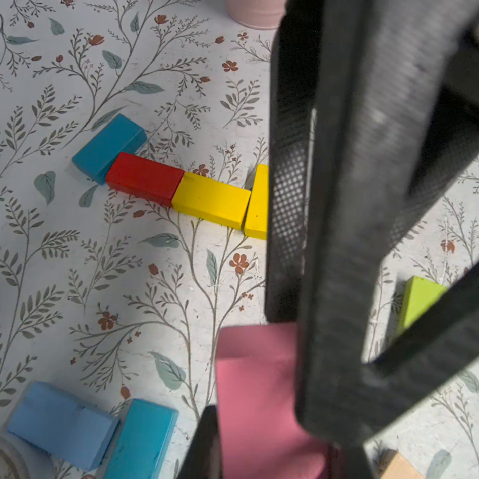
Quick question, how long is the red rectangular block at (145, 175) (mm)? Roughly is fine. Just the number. 61
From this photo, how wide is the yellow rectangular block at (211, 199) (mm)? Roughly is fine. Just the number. 34
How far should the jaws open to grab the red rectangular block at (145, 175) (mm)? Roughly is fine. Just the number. 31
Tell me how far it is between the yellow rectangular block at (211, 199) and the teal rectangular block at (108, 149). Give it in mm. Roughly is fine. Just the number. 104
